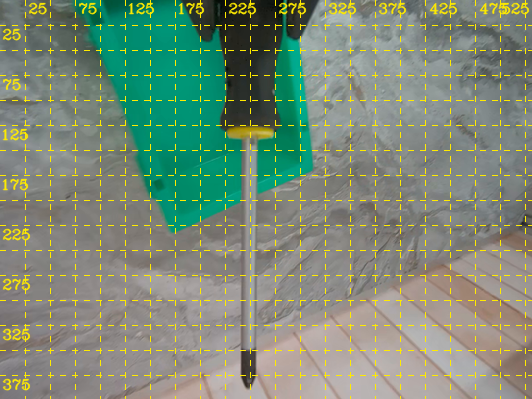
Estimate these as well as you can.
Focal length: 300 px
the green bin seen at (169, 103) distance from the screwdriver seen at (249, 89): 183 mm
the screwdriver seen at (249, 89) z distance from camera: 84 mm
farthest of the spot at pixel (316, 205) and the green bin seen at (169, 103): the spot at pixel (316, 205)
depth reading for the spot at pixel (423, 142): 422 mm
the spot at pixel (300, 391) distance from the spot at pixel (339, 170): 253 mm
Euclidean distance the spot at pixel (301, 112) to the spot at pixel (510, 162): 533 mm
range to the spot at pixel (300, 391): 365 mm
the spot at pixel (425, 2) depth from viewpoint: 347 mm
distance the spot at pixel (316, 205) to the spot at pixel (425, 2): 249 mm
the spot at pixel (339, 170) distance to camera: 362 mm
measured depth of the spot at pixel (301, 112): 217 mm
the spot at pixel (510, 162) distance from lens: 560 mm
